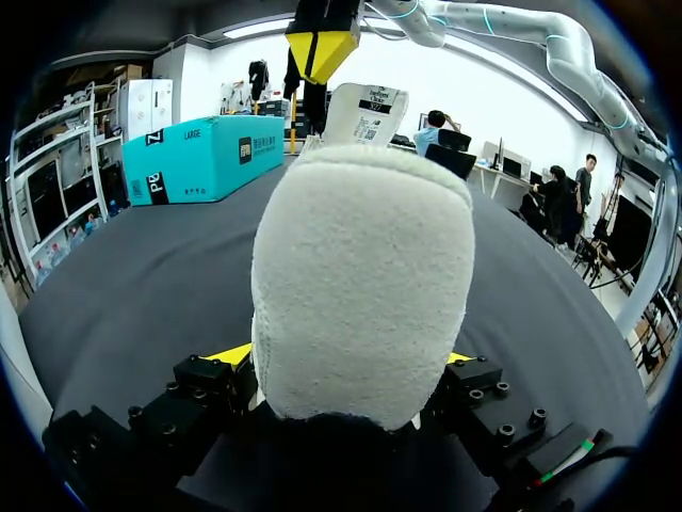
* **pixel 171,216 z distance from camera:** 30.1 cm
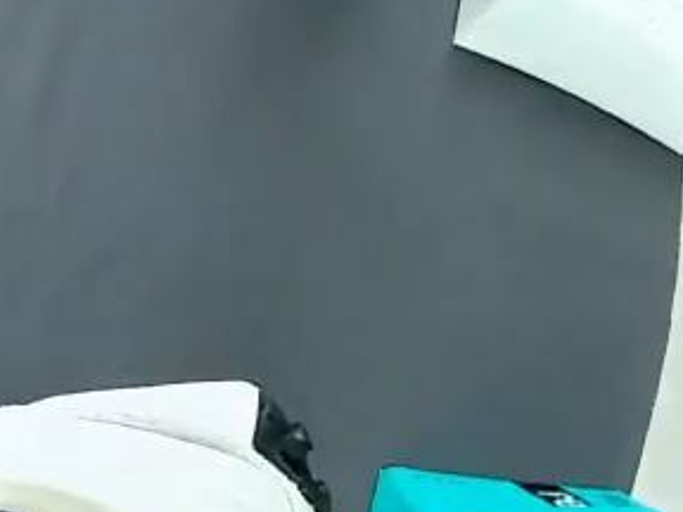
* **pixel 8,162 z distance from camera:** 36.4 cm
